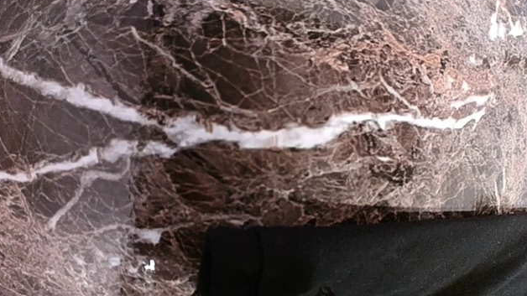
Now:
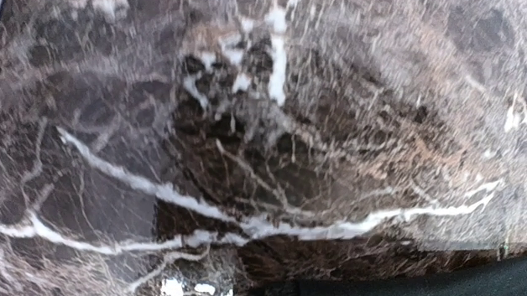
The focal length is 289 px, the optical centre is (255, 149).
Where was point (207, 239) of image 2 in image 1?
[126, 151]
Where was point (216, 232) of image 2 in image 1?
[135, 141]
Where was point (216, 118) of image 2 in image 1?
[132, 2]
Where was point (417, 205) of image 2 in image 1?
[393, 111]
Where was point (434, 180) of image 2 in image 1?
[411, 80]
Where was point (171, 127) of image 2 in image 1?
[83, 19]
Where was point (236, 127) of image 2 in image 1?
[153, 10]
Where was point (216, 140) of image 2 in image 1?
[131, 27]
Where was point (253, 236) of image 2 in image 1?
[181, 143]
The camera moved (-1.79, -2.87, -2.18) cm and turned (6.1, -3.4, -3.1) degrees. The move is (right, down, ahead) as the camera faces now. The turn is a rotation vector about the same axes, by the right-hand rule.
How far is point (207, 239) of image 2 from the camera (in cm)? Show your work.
Match in image 1: (126, 151)
Lens distortion: too large to triangulate
Depth ~ 11.2 cm
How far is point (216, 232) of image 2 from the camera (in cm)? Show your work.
Match in image 1: (135, 141)
Lens distortion: too large to triangulate
Depth ~ 11.2 cm
